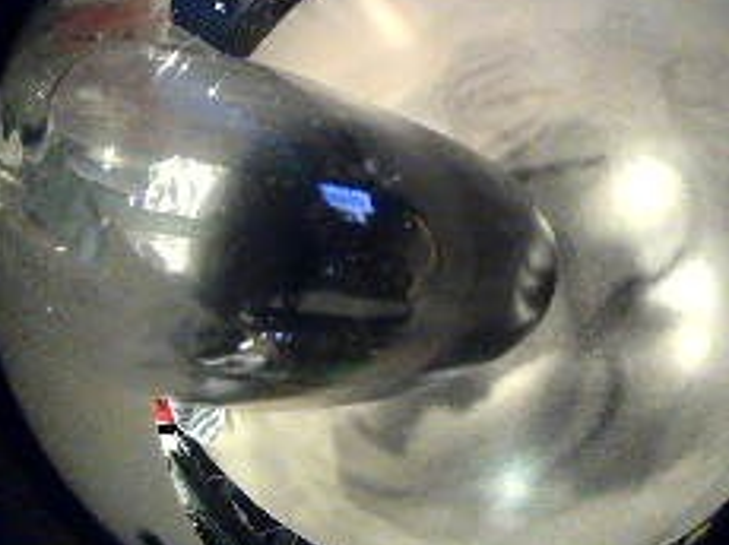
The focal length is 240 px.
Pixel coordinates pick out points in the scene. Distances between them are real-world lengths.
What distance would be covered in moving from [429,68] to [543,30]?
0.266ft

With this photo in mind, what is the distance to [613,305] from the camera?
58 millimetres

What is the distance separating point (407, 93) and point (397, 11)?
14.1 centimetres

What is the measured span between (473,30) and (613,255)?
166 millimetres

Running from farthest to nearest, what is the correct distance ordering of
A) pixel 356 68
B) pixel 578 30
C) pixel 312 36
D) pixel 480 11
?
pixel 312 36 → pixel 356 68 → pixel 480 11 → pixel 578 30

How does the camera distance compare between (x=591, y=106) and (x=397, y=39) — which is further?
(x=397, y=39)

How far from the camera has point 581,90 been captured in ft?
0.194

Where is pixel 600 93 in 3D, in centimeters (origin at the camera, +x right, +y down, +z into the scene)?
(10.5, -7.6, 5.3)

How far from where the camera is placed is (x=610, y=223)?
0.193 ft

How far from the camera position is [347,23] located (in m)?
0.205

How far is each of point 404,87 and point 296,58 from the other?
0.286m

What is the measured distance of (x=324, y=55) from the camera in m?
0.218

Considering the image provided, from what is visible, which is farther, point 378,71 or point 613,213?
point 378,71

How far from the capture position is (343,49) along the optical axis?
19.4cm

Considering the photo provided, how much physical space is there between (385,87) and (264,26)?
295.8 centimetres

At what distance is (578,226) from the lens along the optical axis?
2.67 inches

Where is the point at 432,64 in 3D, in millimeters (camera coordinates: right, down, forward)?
(41, -139, 117)

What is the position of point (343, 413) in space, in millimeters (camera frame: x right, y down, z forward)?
(-15, 85, 137)

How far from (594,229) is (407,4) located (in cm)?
26.8

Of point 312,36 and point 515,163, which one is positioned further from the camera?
point 312,36

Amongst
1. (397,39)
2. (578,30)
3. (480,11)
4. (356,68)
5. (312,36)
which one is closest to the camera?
(578,30)

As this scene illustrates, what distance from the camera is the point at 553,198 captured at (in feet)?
0.245

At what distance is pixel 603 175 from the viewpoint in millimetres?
59
